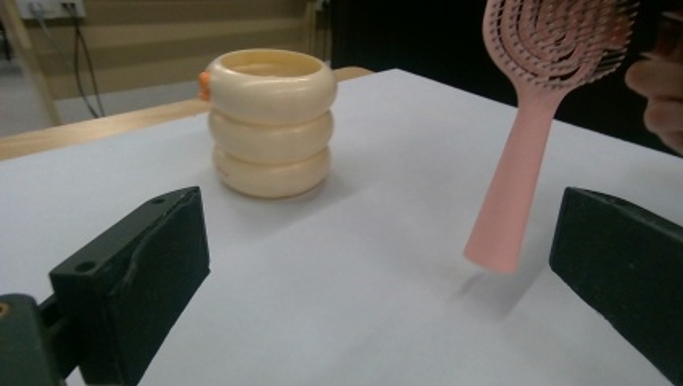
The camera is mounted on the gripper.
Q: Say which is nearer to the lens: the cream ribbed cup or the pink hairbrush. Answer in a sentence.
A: Pretty sure it's the pink hairbrush.
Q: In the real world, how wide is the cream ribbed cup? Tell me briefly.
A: Roughly 95 mm.
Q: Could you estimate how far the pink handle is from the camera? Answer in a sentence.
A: The camera is 205 mm from the pink handle.
